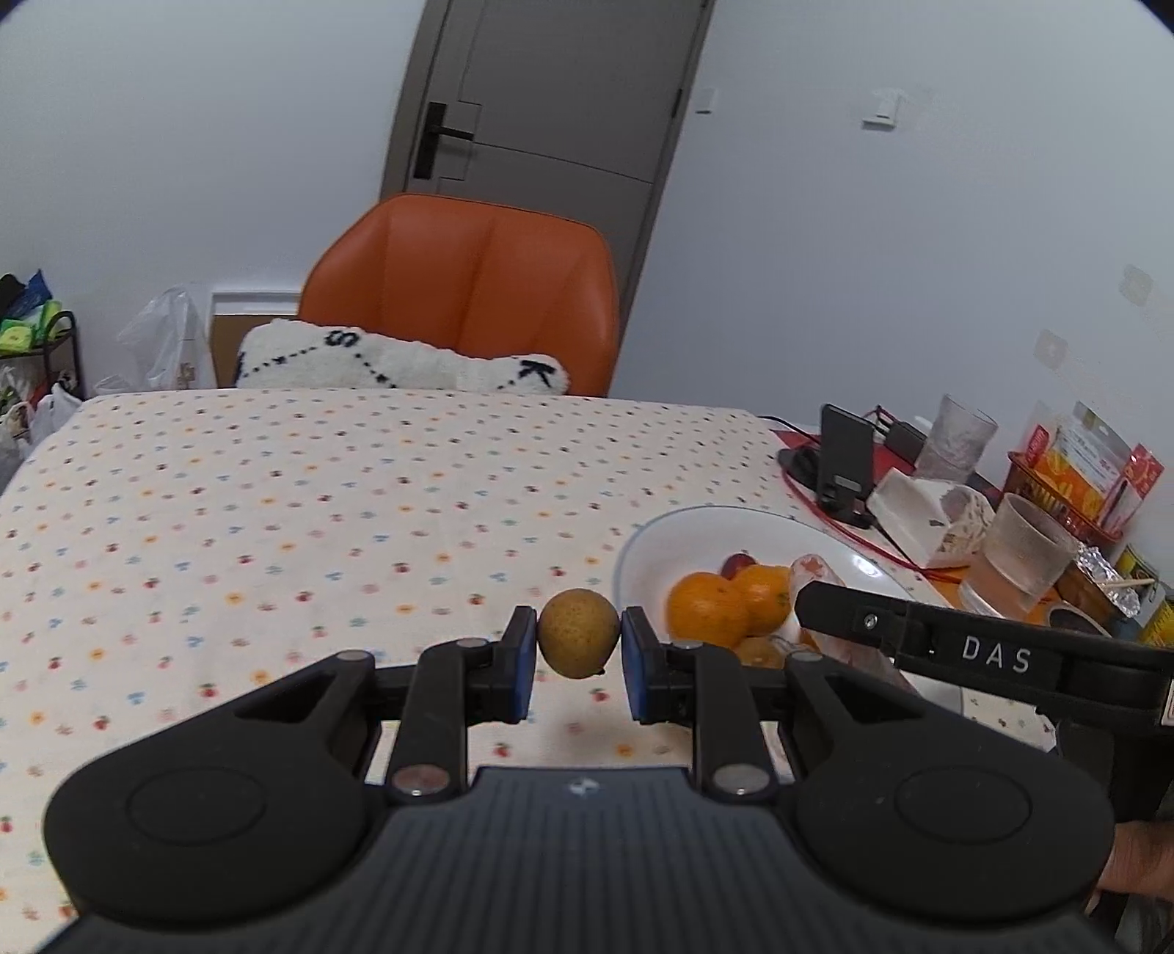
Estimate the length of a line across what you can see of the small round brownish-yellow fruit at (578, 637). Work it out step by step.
True size ≈ 2.6 cm
Endpoints: (578, 588), (578, 679)
Size in pixels = 679 - 588 = 91 px
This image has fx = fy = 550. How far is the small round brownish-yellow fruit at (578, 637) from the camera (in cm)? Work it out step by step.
Depth = focal length · true size / size in pixels = 550 · 2.6 / 91 = 15.7 cm
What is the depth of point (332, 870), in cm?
4.1
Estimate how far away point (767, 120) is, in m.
1.162
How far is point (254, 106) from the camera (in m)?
1.039
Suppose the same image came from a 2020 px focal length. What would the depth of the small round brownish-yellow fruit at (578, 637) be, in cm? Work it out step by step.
Depth = focal length · true size / size in pixels = 2020 · 2.6 / 91 = 57.7 cm
